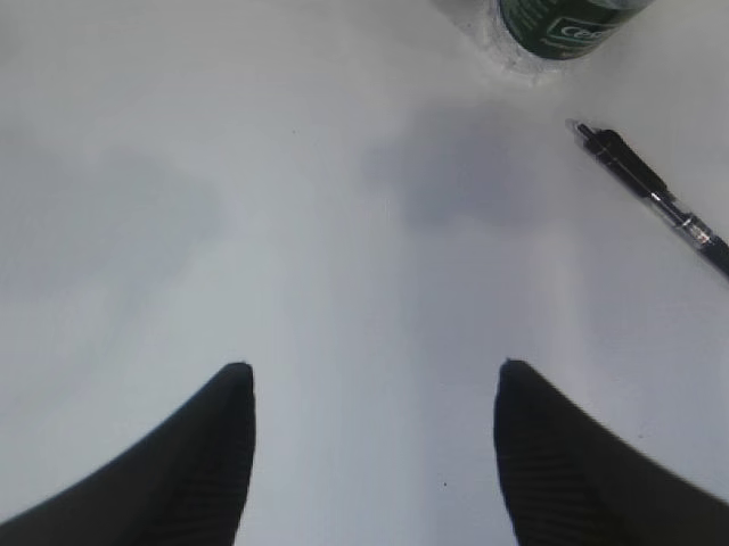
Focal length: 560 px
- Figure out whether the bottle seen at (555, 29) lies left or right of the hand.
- The bottle seen at (555, 29) lies to the gripper's right.
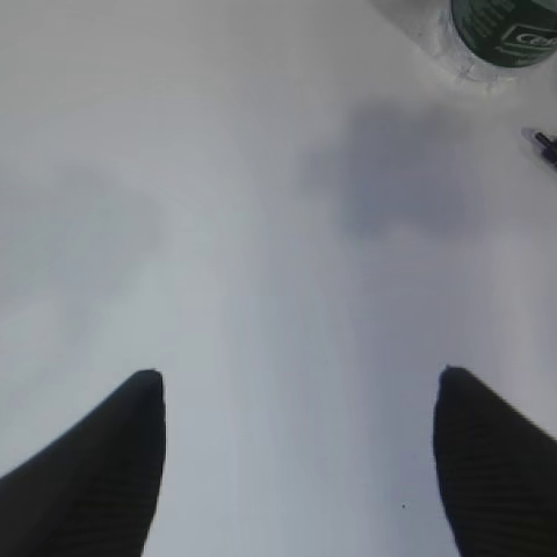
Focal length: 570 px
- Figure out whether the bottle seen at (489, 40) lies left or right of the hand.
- The bottle seen at (489, 40) lies to the gripper's right.
